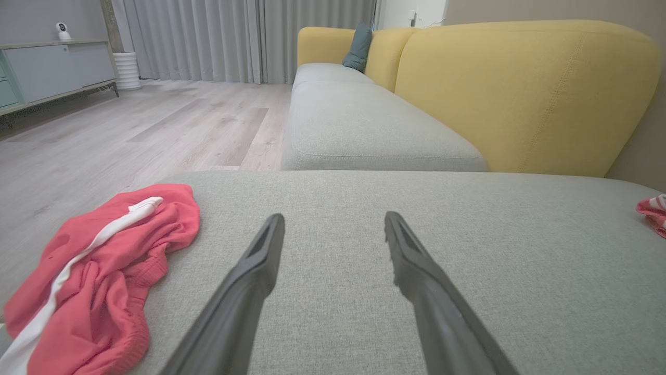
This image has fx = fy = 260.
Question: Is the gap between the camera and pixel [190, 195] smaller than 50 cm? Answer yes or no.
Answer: yes

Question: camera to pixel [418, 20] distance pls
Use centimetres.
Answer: 196.9

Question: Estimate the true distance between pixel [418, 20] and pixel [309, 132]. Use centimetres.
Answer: 190.5

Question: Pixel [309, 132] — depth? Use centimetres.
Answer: 71.3

